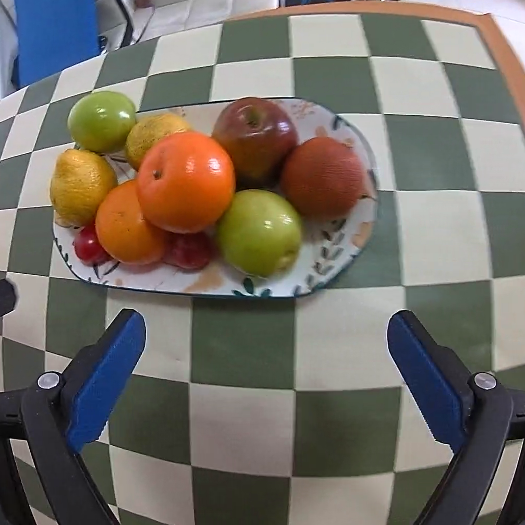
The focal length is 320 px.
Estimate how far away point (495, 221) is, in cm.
22.0
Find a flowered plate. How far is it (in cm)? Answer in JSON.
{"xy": [320, 271], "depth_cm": 21.0}
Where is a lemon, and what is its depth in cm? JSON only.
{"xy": [81, 186], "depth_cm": 21.2}
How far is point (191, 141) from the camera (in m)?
0.175
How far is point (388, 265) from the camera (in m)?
0.226
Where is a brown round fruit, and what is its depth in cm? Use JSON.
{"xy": [324, 178], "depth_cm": 19.1}
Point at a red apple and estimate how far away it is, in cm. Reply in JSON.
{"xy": [256, 141], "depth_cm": 20.0}
